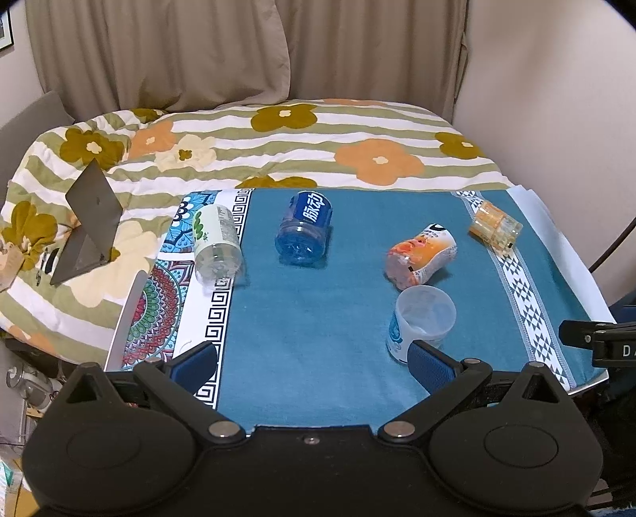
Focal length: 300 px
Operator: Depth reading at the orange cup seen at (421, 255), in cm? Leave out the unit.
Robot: 33.4
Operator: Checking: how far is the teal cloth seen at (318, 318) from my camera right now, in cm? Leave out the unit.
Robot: 34.7
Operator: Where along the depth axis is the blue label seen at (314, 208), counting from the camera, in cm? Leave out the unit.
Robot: 37.8
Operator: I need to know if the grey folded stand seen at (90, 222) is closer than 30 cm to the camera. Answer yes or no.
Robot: No.
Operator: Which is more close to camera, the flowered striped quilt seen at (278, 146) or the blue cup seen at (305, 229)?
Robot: blue cup
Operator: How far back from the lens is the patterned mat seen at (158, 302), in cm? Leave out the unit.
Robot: 35.3
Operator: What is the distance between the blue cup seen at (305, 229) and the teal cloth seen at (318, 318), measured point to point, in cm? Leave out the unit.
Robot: 10.9
